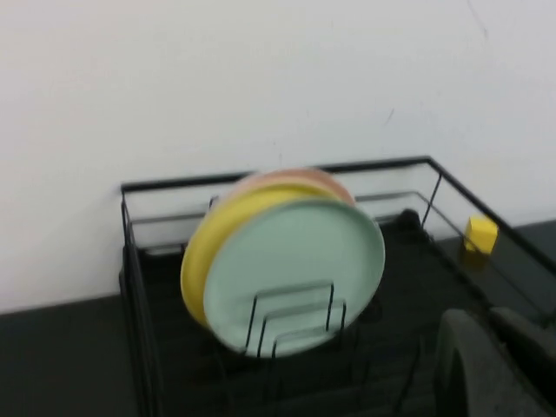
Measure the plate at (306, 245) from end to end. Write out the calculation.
True span ≈ 20.1 cm
Endpoints: (215, 334), (370, 219)
Span in pixels = √((370 − 215)² + (334 − 219)²) = 193 px
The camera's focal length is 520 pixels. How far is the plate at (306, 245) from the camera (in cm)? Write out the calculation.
Depth = focal length × true span ÷ span in pixels = 520 × 20.1 ÷ 193 = 54.2 cm
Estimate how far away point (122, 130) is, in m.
0.58
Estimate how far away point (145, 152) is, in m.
0.60
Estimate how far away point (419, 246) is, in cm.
78.3
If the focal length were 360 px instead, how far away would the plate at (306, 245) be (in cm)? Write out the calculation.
Depth = focal length × true span ÷ span in pixels = 360 × 20.1 ÷ 193 = 37.5 cm
